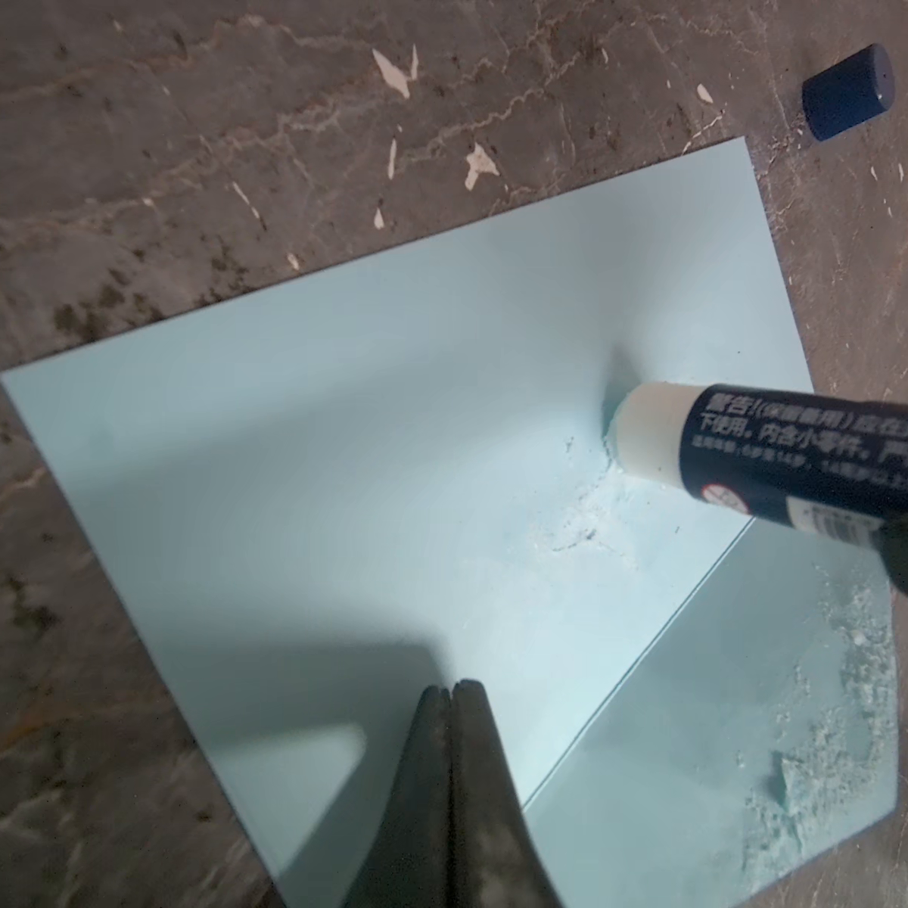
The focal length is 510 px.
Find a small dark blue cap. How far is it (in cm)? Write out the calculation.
Pixel: (849, 92)
Endpoints: (835, 64), (863, 121)
Apparent size = √((863 - 835)² + (121 - 64)²) = 64 px
Actual size ≈ 2.5 cm
Depth = focal length · actual size / apparent size = 510 · 2.5 / 64 = 19.9 cm
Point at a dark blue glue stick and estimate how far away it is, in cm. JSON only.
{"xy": [824, 464], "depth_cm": 8.8}
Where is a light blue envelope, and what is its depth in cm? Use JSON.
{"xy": [359, 515], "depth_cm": 9.2}
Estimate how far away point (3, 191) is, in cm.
6.9
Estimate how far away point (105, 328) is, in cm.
7.4
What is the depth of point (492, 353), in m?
0.111
